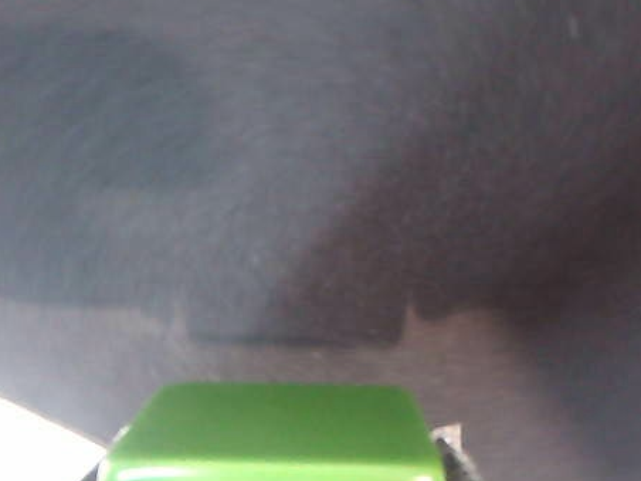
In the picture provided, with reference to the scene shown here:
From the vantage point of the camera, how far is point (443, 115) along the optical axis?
4.31 inches

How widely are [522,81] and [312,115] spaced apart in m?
0.036

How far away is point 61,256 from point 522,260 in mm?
89

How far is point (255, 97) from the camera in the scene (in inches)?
4.29

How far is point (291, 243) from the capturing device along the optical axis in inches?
4.87

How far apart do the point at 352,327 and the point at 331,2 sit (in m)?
0.065

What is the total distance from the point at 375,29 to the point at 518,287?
0.059 metres

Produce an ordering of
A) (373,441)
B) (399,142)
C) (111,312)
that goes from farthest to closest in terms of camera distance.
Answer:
(111,312) → (399,142) → (373,441)

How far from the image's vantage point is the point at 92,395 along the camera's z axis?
0.479 ft

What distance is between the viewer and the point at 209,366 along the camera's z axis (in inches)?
5.54

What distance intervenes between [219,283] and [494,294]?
0.180 feet

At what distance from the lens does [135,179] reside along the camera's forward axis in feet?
0.386

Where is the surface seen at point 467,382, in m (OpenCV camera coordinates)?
(0.032, 0.031, 0.141)

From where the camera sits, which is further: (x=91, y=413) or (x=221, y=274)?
(x=91, y=413)

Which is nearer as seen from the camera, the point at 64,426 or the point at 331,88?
the point at 331,88

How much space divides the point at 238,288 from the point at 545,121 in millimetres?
66

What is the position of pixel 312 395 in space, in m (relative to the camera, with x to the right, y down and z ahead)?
(-0.001, 0.024, 0.102)

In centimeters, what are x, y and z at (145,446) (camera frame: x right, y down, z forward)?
(-2.3, 2.6, 8.6)

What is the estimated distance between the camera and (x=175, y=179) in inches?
4.61

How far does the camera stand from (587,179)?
0.377 ft

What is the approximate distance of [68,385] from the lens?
0.475 feet

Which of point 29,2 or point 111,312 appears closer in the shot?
point 29,2

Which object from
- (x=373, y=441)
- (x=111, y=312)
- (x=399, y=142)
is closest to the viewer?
(x=373, y=441)
